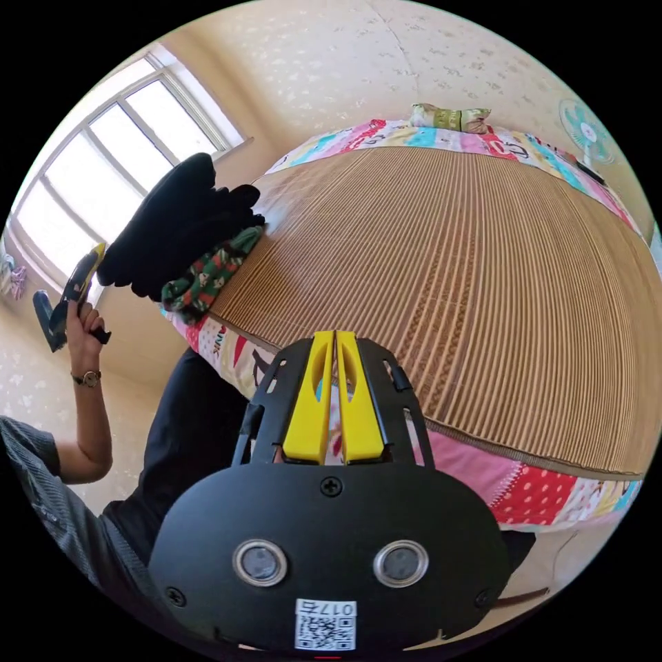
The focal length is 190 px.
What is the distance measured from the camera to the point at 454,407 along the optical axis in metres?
0.148

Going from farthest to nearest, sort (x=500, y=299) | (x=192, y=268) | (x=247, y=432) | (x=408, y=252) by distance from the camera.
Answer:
(x=192, y=268) > (x=408, y=252) > (x=500, y=299) > (x=247, y=432)

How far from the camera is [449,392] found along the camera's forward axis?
0.509ft

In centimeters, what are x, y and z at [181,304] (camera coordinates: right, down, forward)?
(-29.2, -6.8, 30.7)

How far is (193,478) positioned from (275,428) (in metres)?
0.346

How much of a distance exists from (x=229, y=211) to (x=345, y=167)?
393 mm

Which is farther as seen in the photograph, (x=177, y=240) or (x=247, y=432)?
(x=177, y=240)

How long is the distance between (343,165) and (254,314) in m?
0.571

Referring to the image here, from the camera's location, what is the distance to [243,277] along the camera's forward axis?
1.204 ft

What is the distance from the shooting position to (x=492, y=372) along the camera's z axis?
0.146 metres

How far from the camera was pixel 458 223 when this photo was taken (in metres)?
0.233

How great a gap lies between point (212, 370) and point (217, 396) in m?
0.056

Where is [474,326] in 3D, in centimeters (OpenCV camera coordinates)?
(15.2, -1.3, 17.1)

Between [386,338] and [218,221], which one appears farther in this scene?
[218,221]

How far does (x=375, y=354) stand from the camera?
0.320 ft

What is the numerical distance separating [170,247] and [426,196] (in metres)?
0.513

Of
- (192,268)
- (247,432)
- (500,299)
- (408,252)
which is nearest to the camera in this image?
(247,432)

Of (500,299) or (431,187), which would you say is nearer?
(500,299)

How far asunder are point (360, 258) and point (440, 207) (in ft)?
0.623

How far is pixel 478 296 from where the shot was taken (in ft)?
0.596

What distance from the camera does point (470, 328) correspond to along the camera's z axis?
172mm

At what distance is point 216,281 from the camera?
36.4cm

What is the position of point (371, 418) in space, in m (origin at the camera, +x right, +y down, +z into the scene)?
(0.016, 0.030, 0.069)
